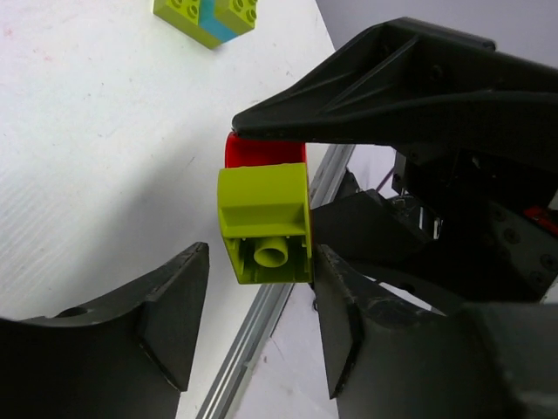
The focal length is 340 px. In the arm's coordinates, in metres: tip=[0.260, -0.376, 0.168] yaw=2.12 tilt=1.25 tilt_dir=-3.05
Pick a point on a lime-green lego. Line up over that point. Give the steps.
Lime-green lego: pixel (262, 200)
Spot straight below the gripper: (260, 251)
Gap right in the picture ~ -0.025 m
Gap up in the picture ~ 0.017 m
Picture right, in the arm's axes = (cos(yaw), sin(yaw)) = (cos(2.12), sin(2.12)) = (-0.522, 0.853)
Picture up, in the arm's axes = (-sin(yaw), cos(yaw)) = (-0.853, -0.522)
Move = gap right * picture right + gap up * picture up = -0.025 * (-0.522, 0.853) + 0.017 * (-0.853, -0.522) = (-0.001, -0.030) m
New position = tip + move = (0.260, -0.376) + (-0.001, -0.030) = (0.259, -0.406) m
Length of the move = sqrt((-0.001)**2 + (-0.030)**2) = 0.030 m
Lined up before moving (within 0.02 m)? 0.030 >= 0.02, so no
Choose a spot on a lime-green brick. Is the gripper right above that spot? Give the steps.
Lime-green brick: pixel (237, 15)
Spot straight below the gripper: (260, 251)
Gap right in the picture ~ 0.070 m, ignoring height (the point only appears left of the landing spot because of the viewpoint)
Gap up in the picture ~ 0.195 m
Picture right, in the arm's axes = (cos(yaw), sin(yaw)) = (cos(2.12), sin(2.12)) = (-0.522, 0.853)
Picture up, in the arm's axes = (-sin(yaw), cos(yaw)) = (-0.853, -0.522)
Move = gap right * picture right + gap up * picture up = 0.070 * (-0.522, 0.853) + 0.195 * (-0.853, -0.522) = (-0.203, -0.042) m
New position = tip + move = (0.260, -0.376) + (-0.203, -0.042) = (0.057, -0.418) m
Length of the move = sqrt((-0.203)**2 + (-0.042)**2) = 0.207 m
Lined up (within 0.02 m)? 0.207 >= 0.02, so no
